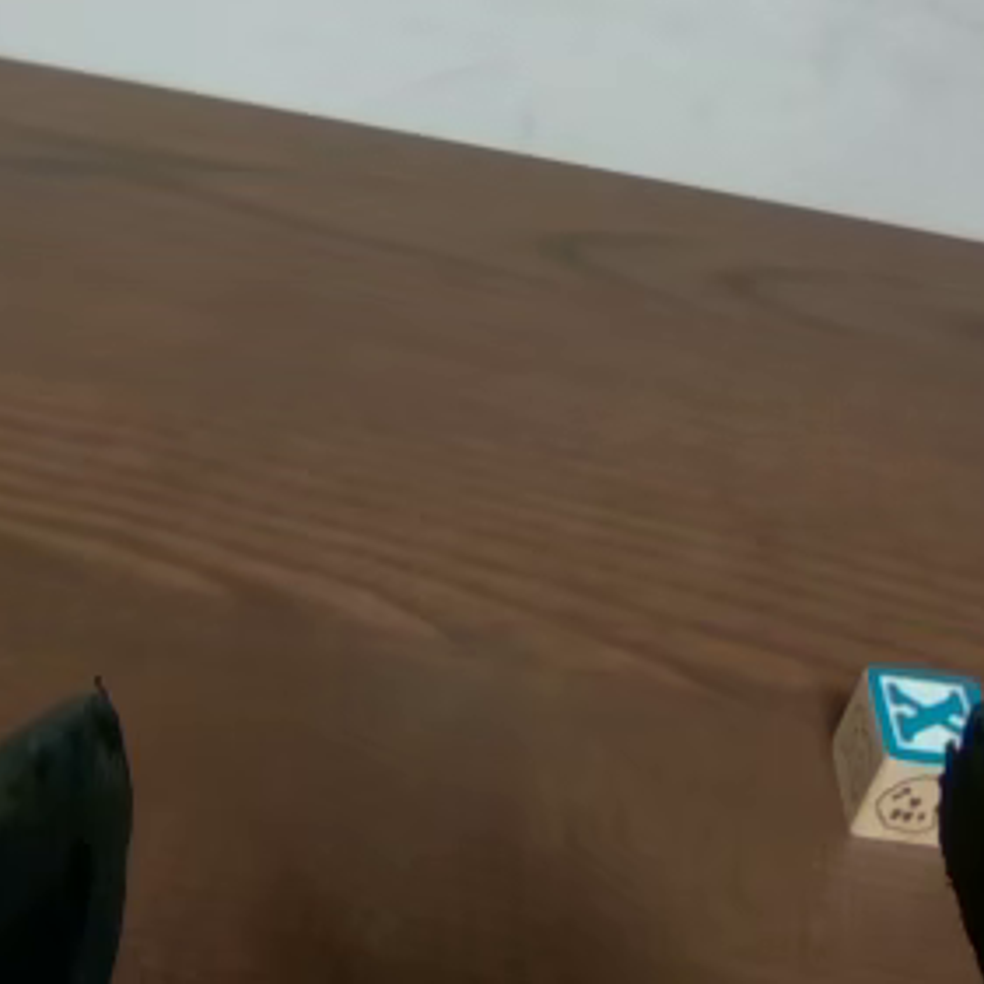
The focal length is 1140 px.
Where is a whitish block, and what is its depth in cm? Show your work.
Position in the image: (908, 709)
Edges: (870, 838), (920, 671)
Size in pixels = √((920 - 870)² + (838 - 671)²) = 174 px
Physical size ≈ 4.4 cm
Depth = focal length · physical size / size in pixels = 1140 · 4.4 / 174 = 28.8 cm
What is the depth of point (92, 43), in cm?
61.2
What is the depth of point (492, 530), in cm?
36.2
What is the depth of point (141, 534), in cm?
33.8
